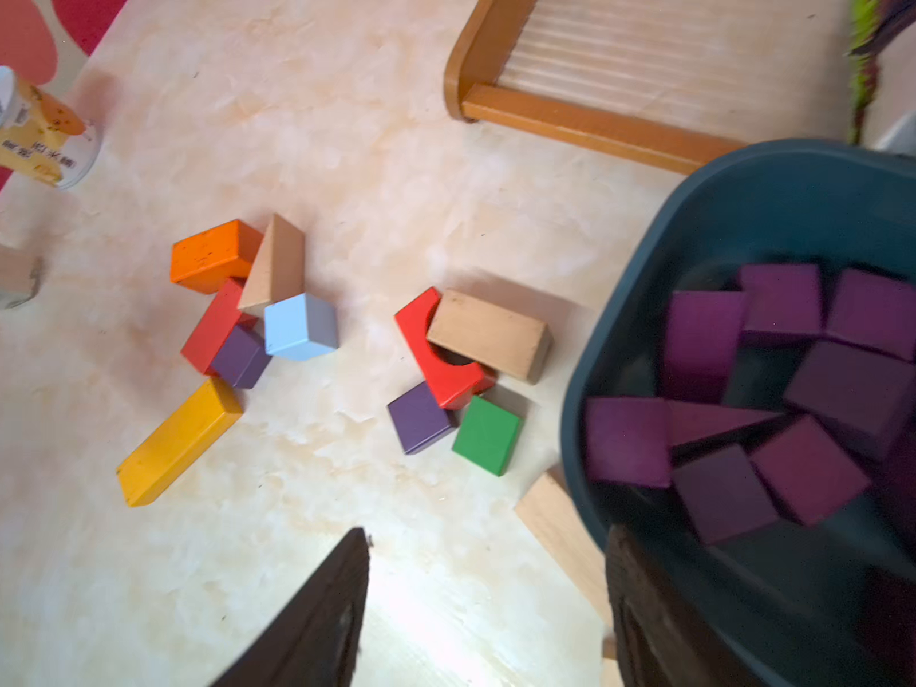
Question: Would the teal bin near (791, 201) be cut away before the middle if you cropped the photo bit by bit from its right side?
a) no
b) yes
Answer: b

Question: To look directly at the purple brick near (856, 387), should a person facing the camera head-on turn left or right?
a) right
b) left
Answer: b

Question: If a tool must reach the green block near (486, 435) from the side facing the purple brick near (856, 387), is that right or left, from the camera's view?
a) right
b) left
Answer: a

